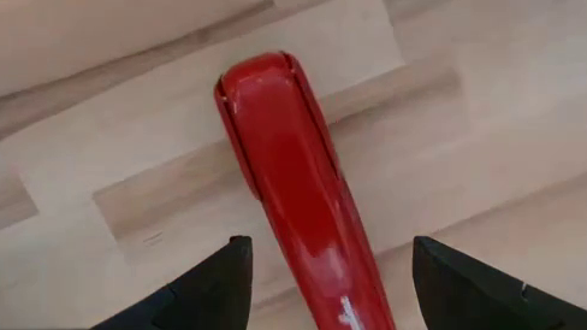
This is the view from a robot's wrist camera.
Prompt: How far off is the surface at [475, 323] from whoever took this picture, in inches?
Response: The depth of the surface at [475, 323] is 2.9 inches.

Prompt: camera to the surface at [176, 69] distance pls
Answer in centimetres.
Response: From where the picture was taken, the surface at [176, 69] is about 19.5 centimetres away.

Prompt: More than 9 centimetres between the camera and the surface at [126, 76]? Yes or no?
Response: yes

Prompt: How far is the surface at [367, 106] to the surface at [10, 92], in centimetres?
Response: The 3D distance between the surface at [367, 106] and the surface at [10, 92] comes to 17.7 centimetres.

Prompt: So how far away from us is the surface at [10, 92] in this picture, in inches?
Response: The camera sees the surface at [10, 92] at a depth of 7.6 inches.

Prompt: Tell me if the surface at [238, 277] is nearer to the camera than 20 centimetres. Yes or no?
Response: yes

